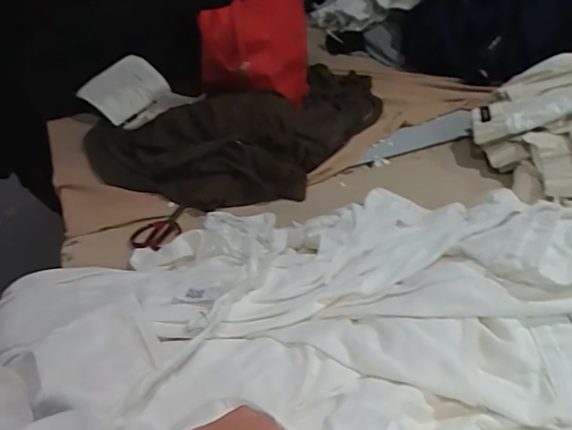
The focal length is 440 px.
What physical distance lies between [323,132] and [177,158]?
13.88 inches

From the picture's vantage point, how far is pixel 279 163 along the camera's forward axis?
0.892 meters

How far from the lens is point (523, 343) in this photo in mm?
440

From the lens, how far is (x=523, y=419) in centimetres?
41.5

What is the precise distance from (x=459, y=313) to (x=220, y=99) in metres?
0.779

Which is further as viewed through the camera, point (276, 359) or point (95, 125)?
point (95, 125)

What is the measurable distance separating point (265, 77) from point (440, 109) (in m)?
0.490

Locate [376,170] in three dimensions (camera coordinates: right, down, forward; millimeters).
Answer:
(205, -100, 997)

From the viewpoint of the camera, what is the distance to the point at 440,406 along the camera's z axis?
0.435 m

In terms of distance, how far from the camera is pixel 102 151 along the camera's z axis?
1.017 metres

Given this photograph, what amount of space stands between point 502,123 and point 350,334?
67.7cm

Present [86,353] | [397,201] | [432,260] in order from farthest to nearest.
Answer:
1. [397,201]
2. [432,260]
3. [86,353]

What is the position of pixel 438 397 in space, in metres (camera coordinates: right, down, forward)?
(0.152, 0.182, 0.436)

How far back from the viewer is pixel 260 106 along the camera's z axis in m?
1.060

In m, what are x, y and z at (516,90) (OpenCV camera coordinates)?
(0.526, -0.283, 1.000)

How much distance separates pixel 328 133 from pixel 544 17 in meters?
0.807

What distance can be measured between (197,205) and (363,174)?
0.371 meters

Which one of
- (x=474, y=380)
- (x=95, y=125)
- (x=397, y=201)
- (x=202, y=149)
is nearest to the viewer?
(x=474, y=380)

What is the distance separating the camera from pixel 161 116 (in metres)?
1.054

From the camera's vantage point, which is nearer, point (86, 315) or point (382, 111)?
point (86, 315)

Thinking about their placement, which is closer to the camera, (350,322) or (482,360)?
(482,360)

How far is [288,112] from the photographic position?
1076mm

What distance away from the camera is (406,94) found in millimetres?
1293
